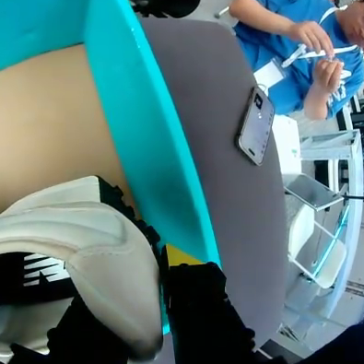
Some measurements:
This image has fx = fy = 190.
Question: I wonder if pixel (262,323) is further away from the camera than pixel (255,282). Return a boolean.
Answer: true

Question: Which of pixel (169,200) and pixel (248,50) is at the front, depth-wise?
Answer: pixel (169,200)

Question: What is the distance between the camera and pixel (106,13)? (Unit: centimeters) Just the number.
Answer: 10.0

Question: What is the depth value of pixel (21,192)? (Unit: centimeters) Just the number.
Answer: 16.2

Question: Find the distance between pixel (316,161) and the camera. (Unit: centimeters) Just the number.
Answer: 217.8

